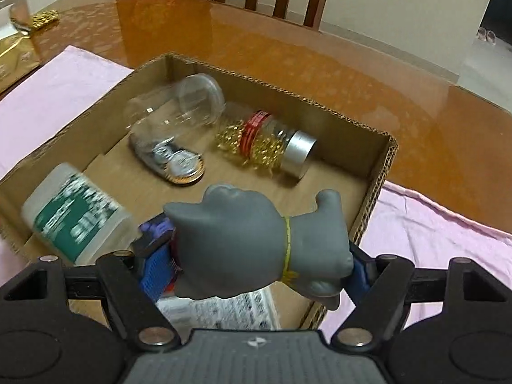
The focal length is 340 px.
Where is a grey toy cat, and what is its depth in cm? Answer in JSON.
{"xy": [259, 249], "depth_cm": 10.9}
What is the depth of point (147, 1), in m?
0.587
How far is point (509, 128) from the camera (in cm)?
41.8
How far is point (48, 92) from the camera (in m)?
0.398
